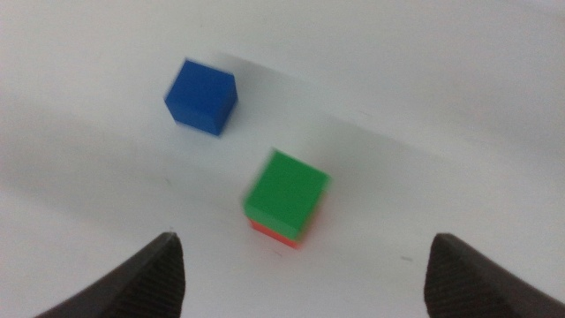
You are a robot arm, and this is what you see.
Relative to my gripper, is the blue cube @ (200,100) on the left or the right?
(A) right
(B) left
(B)
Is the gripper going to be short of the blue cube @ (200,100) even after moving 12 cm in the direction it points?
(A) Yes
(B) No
(A)
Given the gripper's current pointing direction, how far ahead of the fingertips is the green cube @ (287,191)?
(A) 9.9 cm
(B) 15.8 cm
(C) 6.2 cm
(B)
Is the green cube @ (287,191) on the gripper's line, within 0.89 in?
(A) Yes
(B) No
(B)
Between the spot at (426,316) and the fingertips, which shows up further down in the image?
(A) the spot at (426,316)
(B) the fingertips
(A)
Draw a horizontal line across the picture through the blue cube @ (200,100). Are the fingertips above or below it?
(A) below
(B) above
(A)
